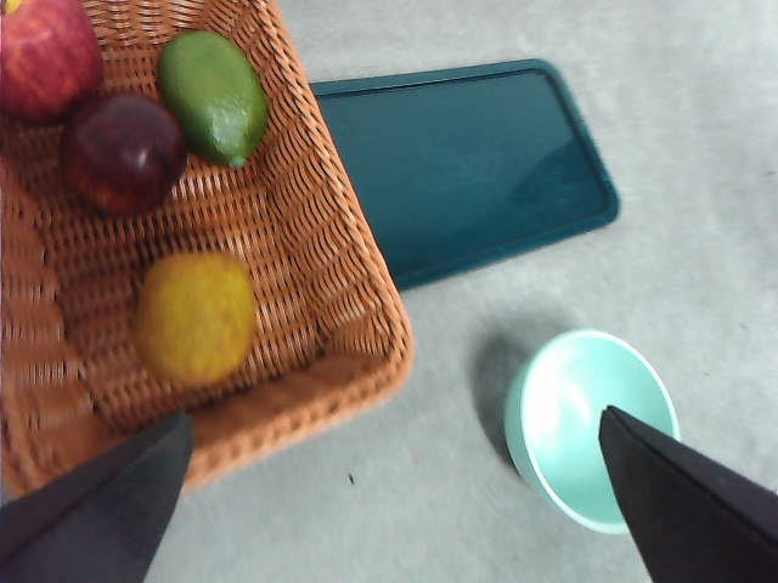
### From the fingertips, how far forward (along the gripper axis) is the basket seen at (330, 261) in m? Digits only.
0.210

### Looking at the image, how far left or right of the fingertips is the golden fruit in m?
0.101 left

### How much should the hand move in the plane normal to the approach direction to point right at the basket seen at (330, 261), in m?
0.042 left and 0.027 down

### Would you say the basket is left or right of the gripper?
left

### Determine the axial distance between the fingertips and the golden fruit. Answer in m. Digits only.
0.147

